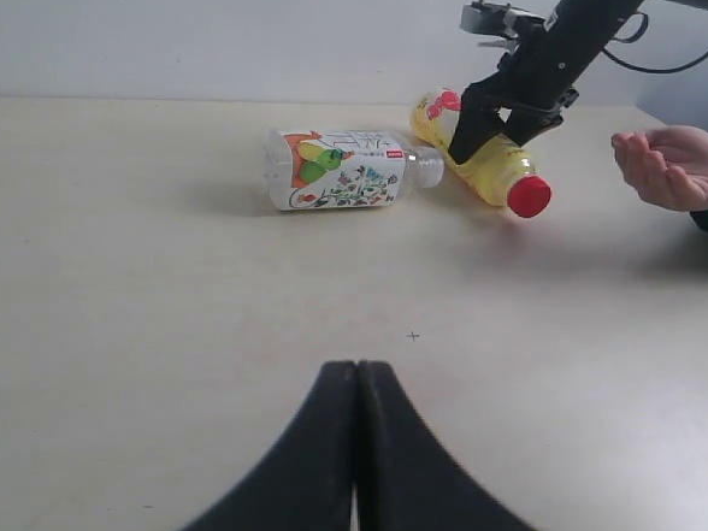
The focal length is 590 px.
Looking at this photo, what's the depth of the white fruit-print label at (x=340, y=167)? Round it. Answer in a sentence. The camera's distance to the white fruit-print label at (x=340, y=167) comes out to 52 cm.
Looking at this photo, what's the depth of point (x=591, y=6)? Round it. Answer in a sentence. The camera's distance to point (x=591, y=6) comes out to 47 cm.
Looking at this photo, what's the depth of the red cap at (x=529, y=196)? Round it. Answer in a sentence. The camera's distance to the red cap at (x=529, y=196) comes out to 59 cm.
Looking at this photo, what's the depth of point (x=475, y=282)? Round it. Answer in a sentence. The camera's distance to point (x=475, y=282) comes out to 51 cm.
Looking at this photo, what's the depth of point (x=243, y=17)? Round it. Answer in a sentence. The camera's distance to point (x=243, y=17) comes out to 64 cm.
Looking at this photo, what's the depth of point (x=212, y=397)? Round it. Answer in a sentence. The camera's distance to point (x=212, y=397) comes out to 35 cm.
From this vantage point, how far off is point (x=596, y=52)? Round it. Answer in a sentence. The z-distance from the camera to point (x=596, y=52) is 50 cm.
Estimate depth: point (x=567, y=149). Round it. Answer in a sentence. The estimated depth of point (x=567, y=149) from the camera is 81 cm.
